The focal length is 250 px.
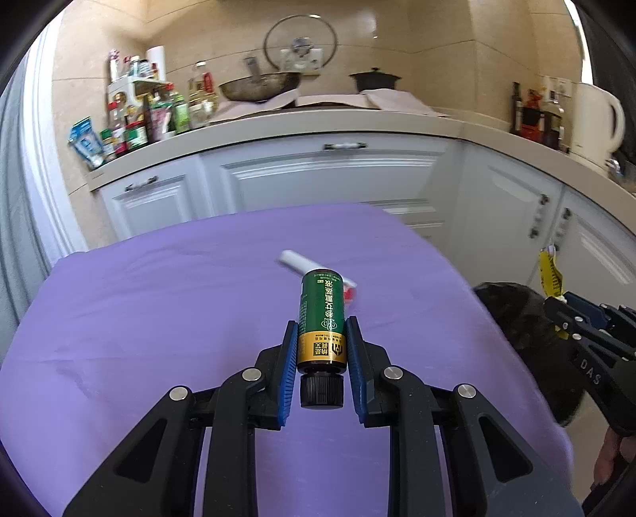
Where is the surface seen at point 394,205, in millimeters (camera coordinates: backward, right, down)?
(-734, 233, -198)

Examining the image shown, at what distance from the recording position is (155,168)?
1.704 feet

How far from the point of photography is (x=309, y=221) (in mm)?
377

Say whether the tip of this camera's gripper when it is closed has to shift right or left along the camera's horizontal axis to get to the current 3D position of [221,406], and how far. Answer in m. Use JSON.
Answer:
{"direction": "left", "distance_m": 0.029}

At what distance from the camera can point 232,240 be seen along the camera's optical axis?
1.140 feet

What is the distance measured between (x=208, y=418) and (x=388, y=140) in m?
0.710

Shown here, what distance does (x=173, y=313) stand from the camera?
0.231 m

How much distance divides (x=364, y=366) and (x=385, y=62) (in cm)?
132.2

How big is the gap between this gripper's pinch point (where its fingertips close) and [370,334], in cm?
8.9

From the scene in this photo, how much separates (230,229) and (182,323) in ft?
0.628

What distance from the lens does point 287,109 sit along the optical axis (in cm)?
56.0

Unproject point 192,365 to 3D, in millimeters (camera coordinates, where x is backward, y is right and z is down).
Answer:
(-181, -114, 86)

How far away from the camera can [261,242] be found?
13.28 inches

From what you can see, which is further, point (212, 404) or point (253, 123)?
point (253, 123)

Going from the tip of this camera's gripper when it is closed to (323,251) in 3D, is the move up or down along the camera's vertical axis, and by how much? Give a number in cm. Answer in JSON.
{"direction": "up", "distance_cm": 5.5}

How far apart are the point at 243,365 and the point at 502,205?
724 millimetres

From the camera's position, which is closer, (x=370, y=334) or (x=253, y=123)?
(x=370, y=334)

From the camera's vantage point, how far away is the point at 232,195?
635 millimetres

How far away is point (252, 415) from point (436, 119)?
2.535ft

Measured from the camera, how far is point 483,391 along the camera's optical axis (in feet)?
0.472

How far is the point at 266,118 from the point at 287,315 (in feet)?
1.672

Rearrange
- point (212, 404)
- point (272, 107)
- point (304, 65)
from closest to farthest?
point (212, 404)
point (272, 107)
point (304, 65)

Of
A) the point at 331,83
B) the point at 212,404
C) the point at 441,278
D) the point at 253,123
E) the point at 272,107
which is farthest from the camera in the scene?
the point at 331,83

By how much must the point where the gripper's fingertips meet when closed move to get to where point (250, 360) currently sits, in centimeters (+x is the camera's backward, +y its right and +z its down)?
(-5.8, -5.9, 4.3)

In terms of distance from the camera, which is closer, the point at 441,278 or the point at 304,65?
the point at 441,278

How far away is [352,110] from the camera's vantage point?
0.528 metres

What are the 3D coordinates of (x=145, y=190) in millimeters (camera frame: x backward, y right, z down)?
(-547, -508, -223)
